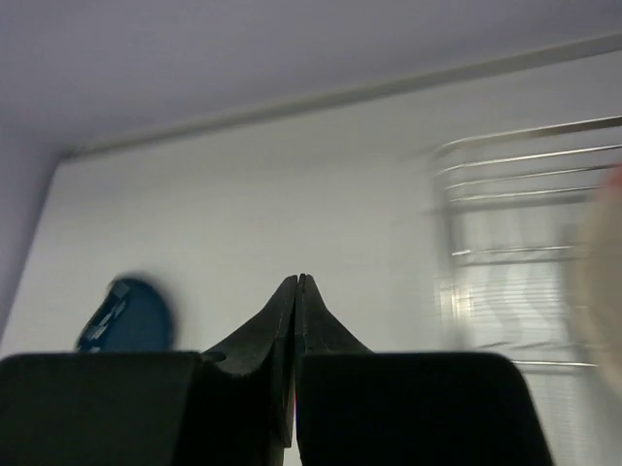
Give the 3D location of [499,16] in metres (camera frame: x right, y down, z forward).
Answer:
(0.225, -0.266, 0.459)

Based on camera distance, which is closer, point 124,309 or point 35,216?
point 124,309

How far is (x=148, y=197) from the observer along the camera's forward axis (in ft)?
2.057

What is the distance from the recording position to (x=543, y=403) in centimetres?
34.9

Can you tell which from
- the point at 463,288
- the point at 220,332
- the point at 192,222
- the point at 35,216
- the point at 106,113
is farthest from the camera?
the point at 35,216

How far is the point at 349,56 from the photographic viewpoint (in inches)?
20.81

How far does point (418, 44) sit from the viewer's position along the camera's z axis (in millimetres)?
503

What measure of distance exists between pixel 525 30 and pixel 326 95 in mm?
276

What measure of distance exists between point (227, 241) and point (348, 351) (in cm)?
47.7

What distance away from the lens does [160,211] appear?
0.604 metres

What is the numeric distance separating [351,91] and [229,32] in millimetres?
193

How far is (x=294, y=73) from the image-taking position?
56.0 centimetres

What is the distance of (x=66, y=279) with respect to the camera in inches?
24.39

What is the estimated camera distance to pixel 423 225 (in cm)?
45.1

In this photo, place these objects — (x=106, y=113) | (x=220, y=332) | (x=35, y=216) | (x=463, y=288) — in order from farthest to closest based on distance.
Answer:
(x=35, y=216), (x=106, y=113), (x=220, y=332), (x=463, y=288)

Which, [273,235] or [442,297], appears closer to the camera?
[442,297]

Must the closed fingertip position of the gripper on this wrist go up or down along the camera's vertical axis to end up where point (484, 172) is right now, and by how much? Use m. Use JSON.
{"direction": "up", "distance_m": 0.094}

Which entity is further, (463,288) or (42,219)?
(42,219)

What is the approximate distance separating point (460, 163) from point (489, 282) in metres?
0.151

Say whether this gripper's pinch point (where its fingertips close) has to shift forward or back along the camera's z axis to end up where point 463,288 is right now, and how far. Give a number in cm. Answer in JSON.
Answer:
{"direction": "forward", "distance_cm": 26.1}

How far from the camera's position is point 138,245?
23.32 inches

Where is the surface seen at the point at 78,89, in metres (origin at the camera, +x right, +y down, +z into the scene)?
(-0.365, -0.227, 0.590)

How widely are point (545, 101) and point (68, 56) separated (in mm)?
631

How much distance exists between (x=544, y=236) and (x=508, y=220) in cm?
3.8

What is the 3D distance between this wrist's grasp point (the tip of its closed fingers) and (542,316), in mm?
329

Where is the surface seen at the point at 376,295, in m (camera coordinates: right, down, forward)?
(0.072, 0.068, 0.438)

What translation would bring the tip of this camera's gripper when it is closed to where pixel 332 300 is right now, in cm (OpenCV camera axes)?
(2.9, 5.7, 30.3)
